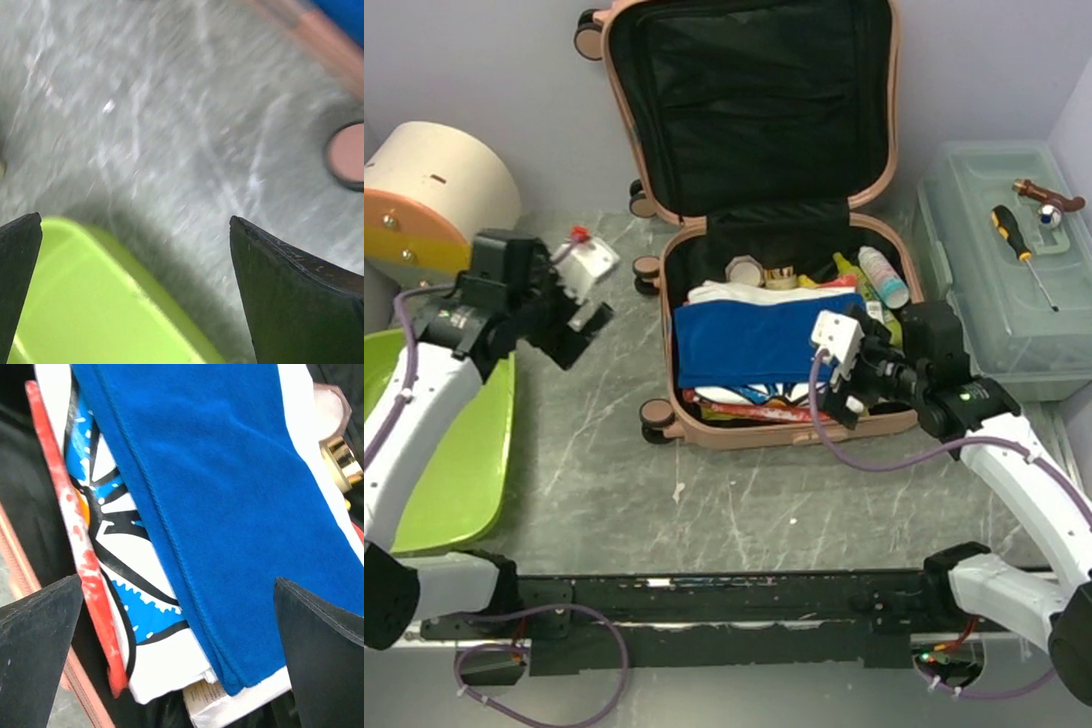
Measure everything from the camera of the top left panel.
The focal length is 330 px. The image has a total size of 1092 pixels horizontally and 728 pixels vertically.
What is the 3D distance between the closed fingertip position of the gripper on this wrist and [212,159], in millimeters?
214

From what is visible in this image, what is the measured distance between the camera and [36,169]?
1.326ft

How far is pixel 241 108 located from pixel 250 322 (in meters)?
0.252

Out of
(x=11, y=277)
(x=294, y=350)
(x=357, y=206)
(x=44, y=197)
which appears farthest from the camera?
(x=44, y=197)

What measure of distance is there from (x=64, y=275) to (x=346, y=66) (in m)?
0.367

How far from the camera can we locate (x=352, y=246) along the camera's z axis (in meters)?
0.327

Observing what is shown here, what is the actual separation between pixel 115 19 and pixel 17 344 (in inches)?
17.40

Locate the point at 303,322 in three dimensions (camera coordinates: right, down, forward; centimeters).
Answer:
(3.0, 3.5, 8.3)

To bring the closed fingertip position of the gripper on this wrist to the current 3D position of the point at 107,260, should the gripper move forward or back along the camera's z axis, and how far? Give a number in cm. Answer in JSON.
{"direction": "forward", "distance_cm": 15.6}

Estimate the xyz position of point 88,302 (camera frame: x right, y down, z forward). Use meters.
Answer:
(-0.117, 0.150, 0.396)

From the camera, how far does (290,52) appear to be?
326 mm

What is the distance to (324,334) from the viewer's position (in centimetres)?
7.4

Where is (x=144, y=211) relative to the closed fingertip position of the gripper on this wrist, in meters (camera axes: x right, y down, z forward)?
(-0.022, 0.015, 0.226)

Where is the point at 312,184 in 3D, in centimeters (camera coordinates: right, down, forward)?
(12.4, 0.2, 33.0)

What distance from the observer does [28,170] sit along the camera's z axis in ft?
1.336

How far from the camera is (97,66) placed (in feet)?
1.224

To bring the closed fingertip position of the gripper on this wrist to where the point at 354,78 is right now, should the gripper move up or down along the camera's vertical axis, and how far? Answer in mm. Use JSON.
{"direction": "up", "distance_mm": 84}

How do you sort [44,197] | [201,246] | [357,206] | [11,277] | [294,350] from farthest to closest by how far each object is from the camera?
[44,197], [201,246], [357,206], [11,277], [294,350]

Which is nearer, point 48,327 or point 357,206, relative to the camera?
point 357,206

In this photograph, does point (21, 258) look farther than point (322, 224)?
No

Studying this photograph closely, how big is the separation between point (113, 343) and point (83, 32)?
1.236 ft

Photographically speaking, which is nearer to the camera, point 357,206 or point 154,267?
point 357,206

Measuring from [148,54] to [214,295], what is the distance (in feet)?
0.899

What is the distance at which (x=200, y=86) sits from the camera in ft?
1.140

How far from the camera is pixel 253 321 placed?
11.9 cm

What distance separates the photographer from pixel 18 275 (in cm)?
11.8

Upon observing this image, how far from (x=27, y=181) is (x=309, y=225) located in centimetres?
33.7
